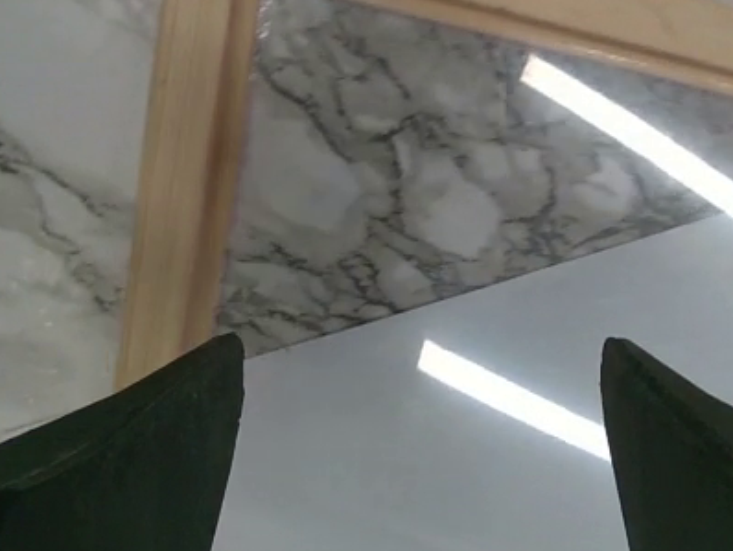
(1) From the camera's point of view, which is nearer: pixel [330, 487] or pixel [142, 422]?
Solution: Pixel [142, 422].
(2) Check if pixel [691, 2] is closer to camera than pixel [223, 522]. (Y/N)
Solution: Y.
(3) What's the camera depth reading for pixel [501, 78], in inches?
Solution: 7.7 in.
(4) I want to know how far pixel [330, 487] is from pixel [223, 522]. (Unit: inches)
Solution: 1.3 in.
